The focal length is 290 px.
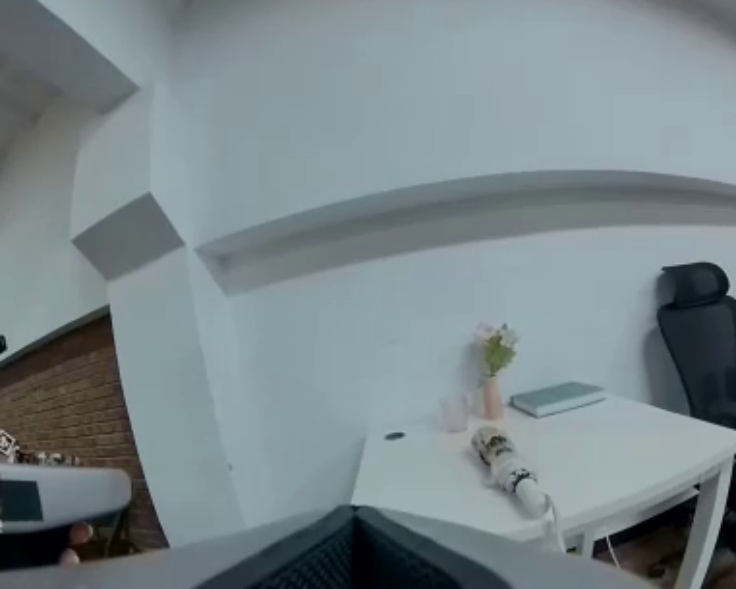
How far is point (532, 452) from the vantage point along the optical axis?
1.744 feet

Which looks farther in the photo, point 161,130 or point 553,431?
point 161,130

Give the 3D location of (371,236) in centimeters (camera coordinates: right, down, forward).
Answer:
(1.4, -20.5, 104.7)

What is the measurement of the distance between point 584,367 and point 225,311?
1.343 metres

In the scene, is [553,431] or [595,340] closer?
[553,431]

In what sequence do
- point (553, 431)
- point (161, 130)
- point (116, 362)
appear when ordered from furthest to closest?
point (116, 362), point (161, 130), point (553, 431)

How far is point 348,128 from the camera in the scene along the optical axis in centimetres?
95.3

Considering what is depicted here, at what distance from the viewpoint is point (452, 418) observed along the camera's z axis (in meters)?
0.763

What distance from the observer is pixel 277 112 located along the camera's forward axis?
0.989 meters

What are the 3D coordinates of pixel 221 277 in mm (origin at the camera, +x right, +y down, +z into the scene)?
(-557, -84, 1057)

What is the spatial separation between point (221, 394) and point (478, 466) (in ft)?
2.607

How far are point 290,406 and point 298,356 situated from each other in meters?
0.187

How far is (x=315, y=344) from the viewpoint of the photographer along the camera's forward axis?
3.272ft

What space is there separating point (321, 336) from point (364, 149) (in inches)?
25.00

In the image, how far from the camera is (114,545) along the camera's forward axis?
2.177ft

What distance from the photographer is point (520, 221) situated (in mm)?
1022

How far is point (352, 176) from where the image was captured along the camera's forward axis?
91.8cm

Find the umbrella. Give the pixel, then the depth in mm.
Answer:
(507, 464), 417 mm
